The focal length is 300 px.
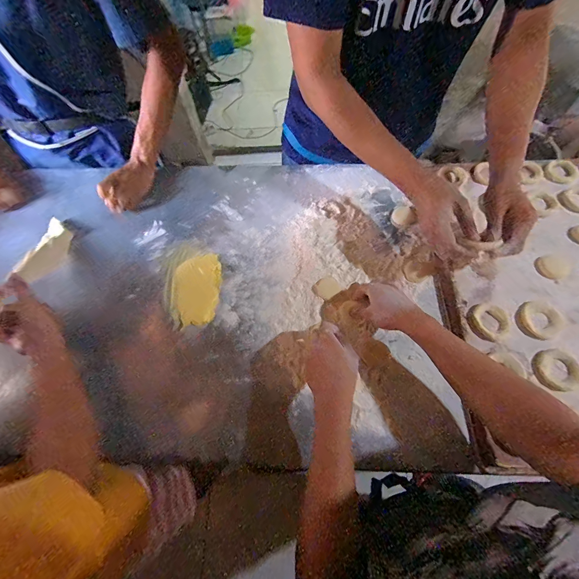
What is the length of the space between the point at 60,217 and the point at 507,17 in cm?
102.2

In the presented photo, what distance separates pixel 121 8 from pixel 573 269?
980 millimetres

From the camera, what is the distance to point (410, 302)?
1.603 ft

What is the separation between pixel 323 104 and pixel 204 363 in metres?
0.52

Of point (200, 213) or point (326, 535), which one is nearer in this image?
point (326, 535)

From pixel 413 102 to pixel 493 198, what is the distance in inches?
9.51

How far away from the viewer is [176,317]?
0.59m

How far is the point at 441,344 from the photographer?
455 mm

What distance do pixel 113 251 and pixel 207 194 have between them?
239mm

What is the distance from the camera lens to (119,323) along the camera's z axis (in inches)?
23.00

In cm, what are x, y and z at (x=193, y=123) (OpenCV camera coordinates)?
(-55.3, -95.2, 174.6)

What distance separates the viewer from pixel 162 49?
634 mm

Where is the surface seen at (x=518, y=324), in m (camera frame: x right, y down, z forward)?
(0.399, 0.061, 0.530)

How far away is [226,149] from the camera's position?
196.9 cm

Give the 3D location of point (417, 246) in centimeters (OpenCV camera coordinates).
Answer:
(26.6, -9.0, 63.3)

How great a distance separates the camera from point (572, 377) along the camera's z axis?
19.43 inches

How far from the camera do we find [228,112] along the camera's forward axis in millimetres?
2303

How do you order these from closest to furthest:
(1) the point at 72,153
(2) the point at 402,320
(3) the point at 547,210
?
(2) the point at 402,320 → (3) the point at 547,210 → (1) the point at 72,153

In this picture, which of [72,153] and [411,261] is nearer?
[411,261]

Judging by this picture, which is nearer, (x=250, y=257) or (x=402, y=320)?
(x=402, y=320)

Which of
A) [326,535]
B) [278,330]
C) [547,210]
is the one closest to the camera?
[326,535]

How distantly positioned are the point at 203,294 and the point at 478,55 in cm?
69.7

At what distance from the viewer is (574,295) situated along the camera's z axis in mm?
553
